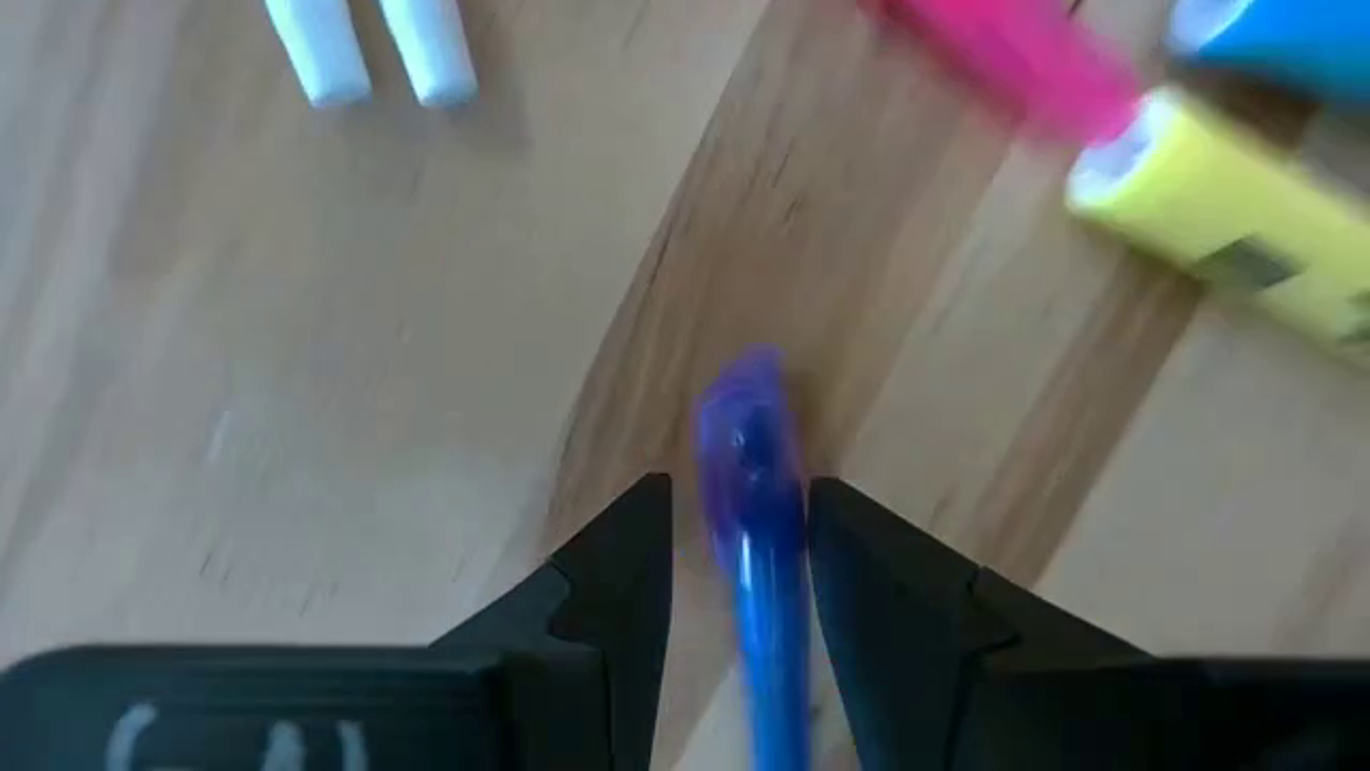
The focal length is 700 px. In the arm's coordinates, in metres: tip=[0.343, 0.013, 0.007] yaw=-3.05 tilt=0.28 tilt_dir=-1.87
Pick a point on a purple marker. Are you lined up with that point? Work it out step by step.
Purple marker: at (748, 515)
Where the gripper would land: (754, 514)
Gap right in the image ≈ -0.002 m
Gap up in the image ≈ 0.001 m
Image right, in the arm's axes = (cos(yaw), sin(yaw)) = (cos(-3.05), sin(-3.05)) = (-0.996, -0.091)
Image up, in the arm's axes = (-sin(yaw), cos(yaw)) = (0.091, -0.996)
Move = gap right × image right + gap up × image up = -0.002 × (-0.996, -0.091) + 0.001 × (0.091, -0.996) = (0.002, -0.001) m
Goal = tip + move = (0.343, 0.013) + (0.002, -0.001) = (0.345, 0.012) m
Distance to move = √(0.002² + (-0.001)²) = 0.002 m
Lined up (within 0.02 m)? 0.002 < 0.02, so yes
